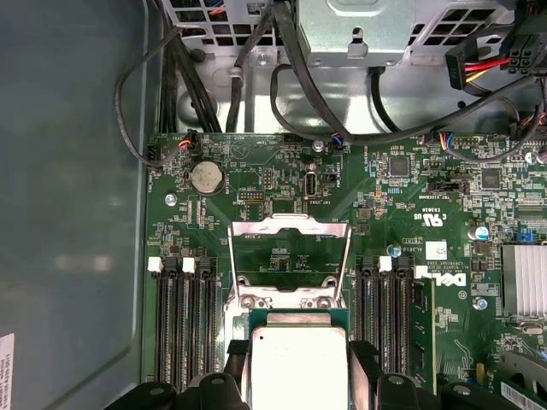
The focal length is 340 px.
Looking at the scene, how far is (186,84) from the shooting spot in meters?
0.23

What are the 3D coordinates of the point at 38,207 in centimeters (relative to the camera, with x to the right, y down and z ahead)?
(-8.7, -0.1, 12.5)

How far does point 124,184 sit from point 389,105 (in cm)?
18.0

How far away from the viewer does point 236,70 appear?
0.768ft

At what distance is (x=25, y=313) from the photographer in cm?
11.9

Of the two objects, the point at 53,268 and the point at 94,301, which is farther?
the point at 94,301

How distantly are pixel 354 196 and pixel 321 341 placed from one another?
0.10 metres

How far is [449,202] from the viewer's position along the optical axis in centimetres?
21.4

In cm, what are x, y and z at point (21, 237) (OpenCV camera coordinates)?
(-8.8, 0.9, 11.7)

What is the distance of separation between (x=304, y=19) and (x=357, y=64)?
30 millimetres

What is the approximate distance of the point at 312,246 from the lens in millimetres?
214

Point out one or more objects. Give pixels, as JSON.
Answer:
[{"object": "cpu cover", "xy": [291, 227]}]

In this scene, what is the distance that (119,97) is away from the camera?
18.1 cm

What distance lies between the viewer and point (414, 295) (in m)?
0.20

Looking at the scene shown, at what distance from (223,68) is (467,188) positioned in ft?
0.60

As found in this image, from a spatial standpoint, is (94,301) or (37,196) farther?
(94,301)

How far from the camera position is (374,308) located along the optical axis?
207mm

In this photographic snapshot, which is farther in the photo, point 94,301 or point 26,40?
point 94,301
